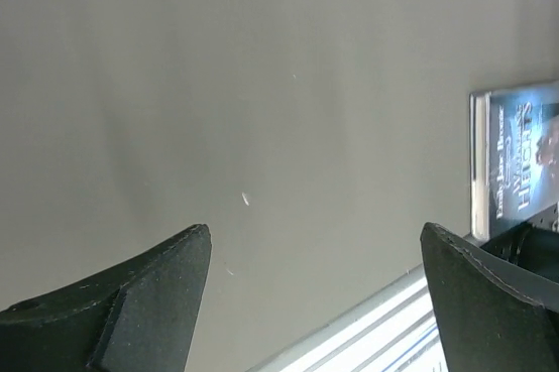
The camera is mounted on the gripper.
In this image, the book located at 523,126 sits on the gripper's right.
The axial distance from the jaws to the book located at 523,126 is 24.3 cm.
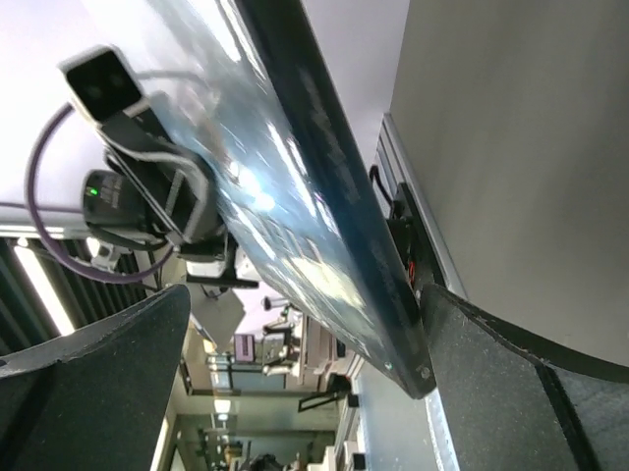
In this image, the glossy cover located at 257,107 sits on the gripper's left.
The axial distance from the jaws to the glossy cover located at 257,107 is 1.8 cm.
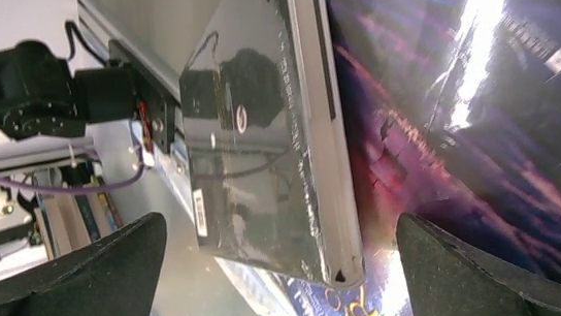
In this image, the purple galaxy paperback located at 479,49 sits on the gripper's right.
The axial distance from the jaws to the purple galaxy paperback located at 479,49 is 1.7 cm.
